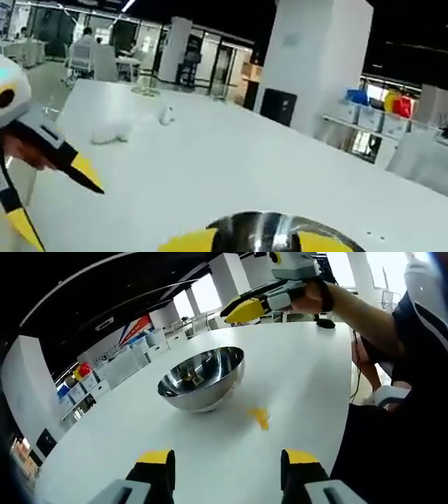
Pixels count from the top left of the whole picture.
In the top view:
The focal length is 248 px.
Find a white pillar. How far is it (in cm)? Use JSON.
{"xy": [320, 54], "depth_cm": 283.4}
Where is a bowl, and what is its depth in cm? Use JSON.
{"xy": [279, 222], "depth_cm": 29.0}
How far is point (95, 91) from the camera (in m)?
1.08
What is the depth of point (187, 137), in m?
0.82
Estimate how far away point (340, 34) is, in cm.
293.6
